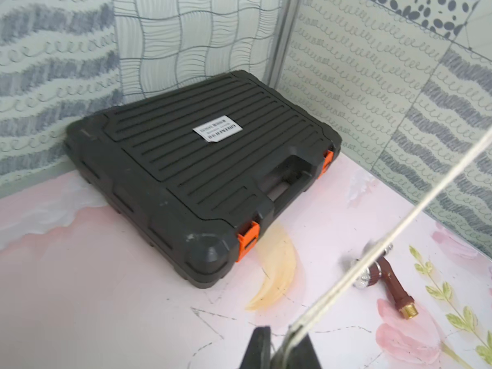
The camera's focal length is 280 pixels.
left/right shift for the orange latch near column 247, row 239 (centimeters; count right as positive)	-3.9
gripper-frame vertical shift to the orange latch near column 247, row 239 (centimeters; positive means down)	12.1
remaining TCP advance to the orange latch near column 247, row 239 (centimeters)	21.5
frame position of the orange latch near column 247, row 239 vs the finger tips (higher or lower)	higher
